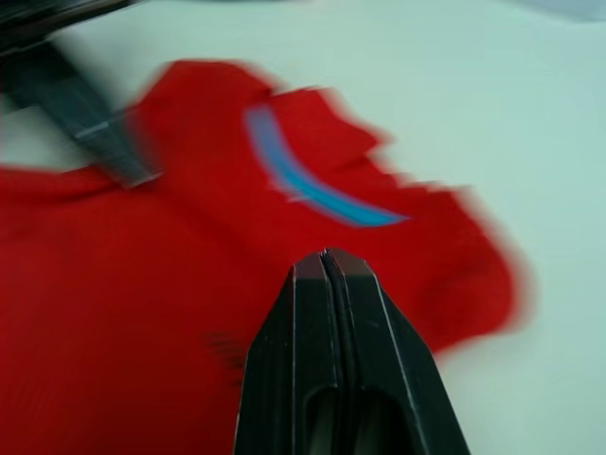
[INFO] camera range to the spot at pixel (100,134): 0.154 meters
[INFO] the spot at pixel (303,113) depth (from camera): 0.205 meters
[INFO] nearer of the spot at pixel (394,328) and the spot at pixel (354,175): the spot at pixel (394,328)
